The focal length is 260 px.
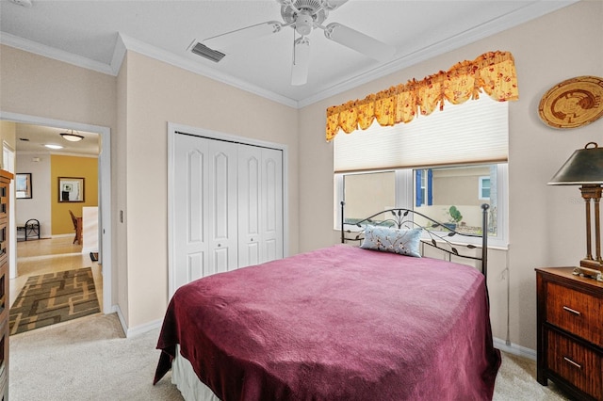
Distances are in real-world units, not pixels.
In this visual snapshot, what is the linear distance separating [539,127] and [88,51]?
418 centimetres

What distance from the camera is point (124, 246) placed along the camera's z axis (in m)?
2.58

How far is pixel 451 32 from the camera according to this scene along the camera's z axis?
2385 mm

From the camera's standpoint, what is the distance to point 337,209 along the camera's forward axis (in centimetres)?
366

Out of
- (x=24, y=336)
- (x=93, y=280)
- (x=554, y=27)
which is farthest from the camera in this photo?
(x=93, y=280)

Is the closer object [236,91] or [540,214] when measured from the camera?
[540,214]

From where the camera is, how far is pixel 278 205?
3.93 m

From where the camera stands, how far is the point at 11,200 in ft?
13.5

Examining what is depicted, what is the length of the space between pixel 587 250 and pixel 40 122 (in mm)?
4617

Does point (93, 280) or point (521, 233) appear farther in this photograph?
point (93, 280)

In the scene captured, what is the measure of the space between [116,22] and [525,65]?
3.43 meters

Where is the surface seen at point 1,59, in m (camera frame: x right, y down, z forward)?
(-2.72, -1.28, 2.38)

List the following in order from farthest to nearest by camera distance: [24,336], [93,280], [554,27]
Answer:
[93,280], [24,336], [554,27]

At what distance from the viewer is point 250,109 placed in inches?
140

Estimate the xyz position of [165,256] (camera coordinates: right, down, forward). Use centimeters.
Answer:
(-144, 59, 278)

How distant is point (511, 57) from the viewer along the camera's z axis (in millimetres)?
2160

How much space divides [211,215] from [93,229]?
4.72 metres

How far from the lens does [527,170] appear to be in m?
2.12

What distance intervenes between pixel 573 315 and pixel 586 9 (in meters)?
2.12

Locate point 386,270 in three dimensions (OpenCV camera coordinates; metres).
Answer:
(0.65, 0.54, 2.01)

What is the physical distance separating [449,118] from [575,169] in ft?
3.82

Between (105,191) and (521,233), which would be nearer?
(521,233)

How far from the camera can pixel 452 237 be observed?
8.52ft
